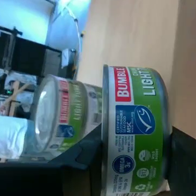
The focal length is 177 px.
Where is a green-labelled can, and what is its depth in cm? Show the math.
Location: (133, 135)
Endpoints: (102, 130), (169, 130)
Span in pixels = 169 − 102 = 67 px
Actual span ≈ 3.3 cm
Distance = focal length × actual span / span in pixels = 177 × 3.3 / 67 = 8.7 cm
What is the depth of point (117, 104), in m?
0.088
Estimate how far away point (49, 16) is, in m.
3.833
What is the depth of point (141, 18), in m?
0.201
